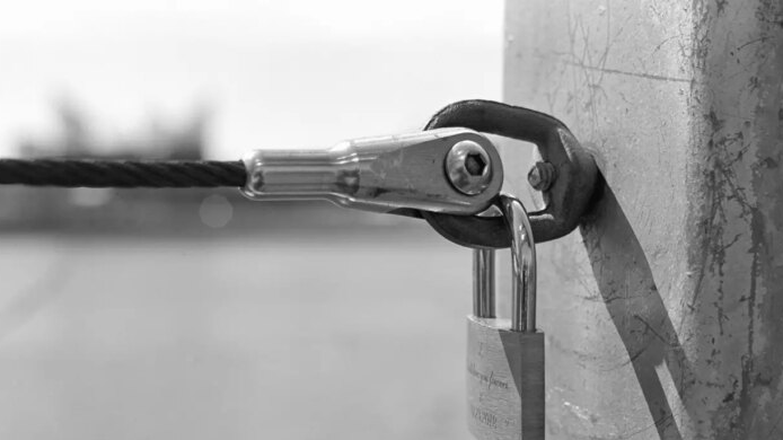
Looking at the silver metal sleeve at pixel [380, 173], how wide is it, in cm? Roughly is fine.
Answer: 2 centimeters
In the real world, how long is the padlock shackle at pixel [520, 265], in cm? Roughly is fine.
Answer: 4 centimeters
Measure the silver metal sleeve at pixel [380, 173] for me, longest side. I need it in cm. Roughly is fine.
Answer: 7 centimeters
